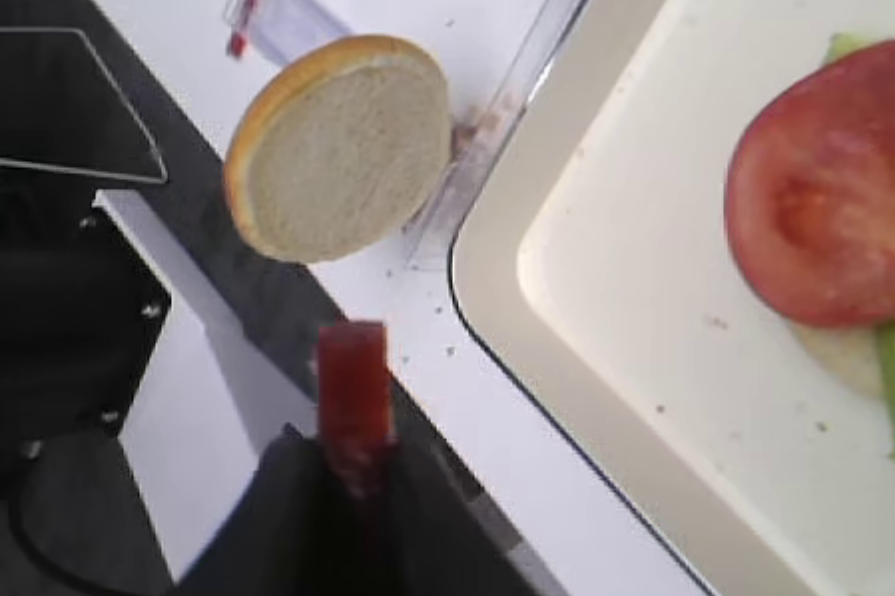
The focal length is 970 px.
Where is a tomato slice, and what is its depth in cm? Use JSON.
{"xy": [858, 178], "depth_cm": 22.8}
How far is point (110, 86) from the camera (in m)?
1.910
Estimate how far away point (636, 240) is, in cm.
30.2
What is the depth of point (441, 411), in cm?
37.0
